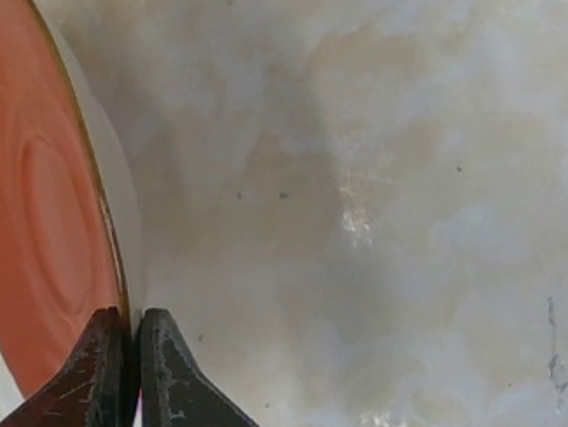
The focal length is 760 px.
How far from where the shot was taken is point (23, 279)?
192mm

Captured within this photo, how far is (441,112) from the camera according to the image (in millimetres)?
200

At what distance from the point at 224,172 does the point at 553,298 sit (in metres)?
0.09

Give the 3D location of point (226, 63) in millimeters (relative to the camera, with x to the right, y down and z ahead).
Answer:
(-17, -42, 215)

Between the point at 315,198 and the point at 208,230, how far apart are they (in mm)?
32

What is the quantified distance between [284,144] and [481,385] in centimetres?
8.0

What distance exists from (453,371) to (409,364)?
0.035ft

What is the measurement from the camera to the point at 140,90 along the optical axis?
0.22 m

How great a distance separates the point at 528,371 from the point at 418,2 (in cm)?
9.6

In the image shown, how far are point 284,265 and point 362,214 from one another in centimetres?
2.6

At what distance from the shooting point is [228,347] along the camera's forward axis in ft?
0.71

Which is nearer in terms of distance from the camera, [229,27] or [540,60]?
[540,60]

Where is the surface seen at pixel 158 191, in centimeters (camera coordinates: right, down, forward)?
(-3.8, -0.6, 22.2)

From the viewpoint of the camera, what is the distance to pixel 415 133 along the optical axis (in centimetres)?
20.2

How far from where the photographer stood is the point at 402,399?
205mm

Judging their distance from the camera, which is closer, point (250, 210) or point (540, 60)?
point (540, 60)

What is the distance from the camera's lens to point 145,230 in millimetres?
223

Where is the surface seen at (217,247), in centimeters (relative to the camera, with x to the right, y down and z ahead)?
(-2.0, 1.0, 21.8)

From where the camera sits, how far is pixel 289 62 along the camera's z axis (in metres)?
0.21

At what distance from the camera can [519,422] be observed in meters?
0.20
